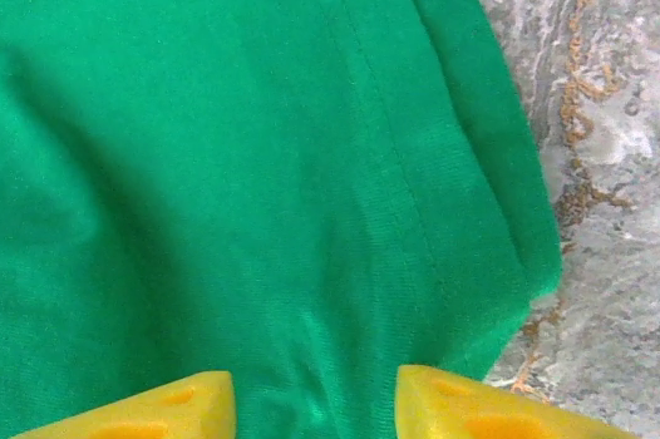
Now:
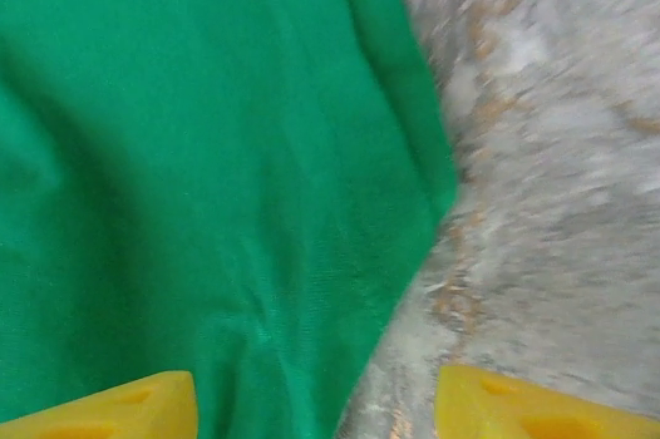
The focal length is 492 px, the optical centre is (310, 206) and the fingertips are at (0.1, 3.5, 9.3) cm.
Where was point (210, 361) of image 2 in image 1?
[257, 437]
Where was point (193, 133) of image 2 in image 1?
[240, 185]
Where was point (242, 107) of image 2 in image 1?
[299, 162]
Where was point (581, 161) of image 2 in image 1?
out of view
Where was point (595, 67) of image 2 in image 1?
out of view
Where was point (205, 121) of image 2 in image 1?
[255, 172]
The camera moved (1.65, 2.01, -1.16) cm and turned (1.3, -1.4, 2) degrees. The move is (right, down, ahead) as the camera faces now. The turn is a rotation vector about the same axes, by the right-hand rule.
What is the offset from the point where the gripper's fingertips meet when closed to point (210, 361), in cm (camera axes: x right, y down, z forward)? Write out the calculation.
Match in image 1: (257, 437)
Lens distortion: small
Without the rotation = (257, 437) rotated by (-1.3, 1.4, -2) degrees = (277, 452)
Disparity in y = 452 - 361 = 91 px
Pixels from centre = 452 - 206 = 246 px
Depth = (focal length * move down - pixels from centre * move ahead) / disparity = (492 * 2.01 - 246 * (-1.16)) / 91 = (988.92 - (-285.36)) / 91 = 1274.28 / 91 = 14.0 cm
Right of the camera = (x - centre x) * depth / focal length = (210 - 310) * 14.0 / 492 = -2.8 cm
Down from the camera = (y - centre y) * depth / focal length = (361 - 206) * 14.0 / 492 = 4.4 cm
Offset = (right, down, depth) - fingertips = (-2.8, 4.4, 14.0) - (0.1, 3.5, 9.3) = (-2.9, 0.9, 4.7) cm
Between the fingers? no
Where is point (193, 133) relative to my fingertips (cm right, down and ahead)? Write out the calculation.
Match in image 1: (240, 185)
Lens distortion: small
Without the rotation = (240, 185) rotated by (-1.3, 1.4, -2) degrees = (252, 198)
Disparity in y = 198 - 133 = 65 px
Pixels from centre = 198 - 206 = -8 px
Depth = (focal length * move down - pixels from centre * move ahead) / disparity = (492 * 2.01 - (-8) * (-1.16)) / 65 = (988.92 - 9.28) / 65 = 979.64 / 65 = 15.1 cm
Right of the camera = (x - centre x) * depth / focal length = (193 - 310) * 15.1 / 492 = -3.6 cm
Down from the camera = (y - centre y) * depth / focal length = (133 - 206) * 15.1 / 492 = -2.2 cm
Offset = (right, down, depth) - fingertips = (-3.6, -2.2, 15.1) - (0.1, 3.5, 9.3) = (-3.7, -5.7, 5.8) cm
Between the fingers? no
